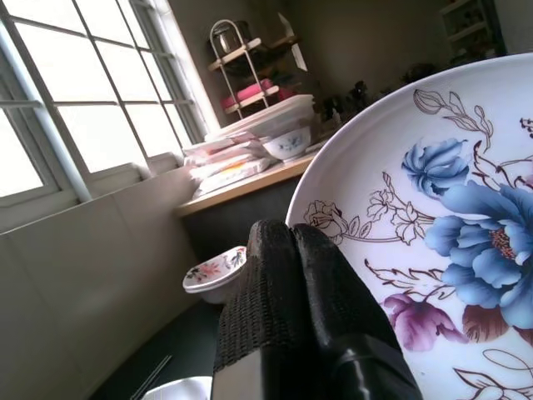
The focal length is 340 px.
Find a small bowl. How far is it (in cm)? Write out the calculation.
Position in the image: (287, 146)
Opposite edges: (270, 153), (311, 137)
Apparent span = sqrt((311 - 270)**2 + (153 - 137)**2) = 44 px
Real span ~ 9.9 cm
Distance = focal length * real span / apparent span = 340 * 9.9 / 44 = 76.5 cm
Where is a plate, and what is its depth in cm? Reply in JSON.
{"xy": [419, 189], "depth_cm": 14.6}
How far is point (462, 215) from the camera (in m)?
0.143
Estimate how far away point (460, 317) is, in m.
0.138
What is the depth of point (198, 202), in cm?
76.8
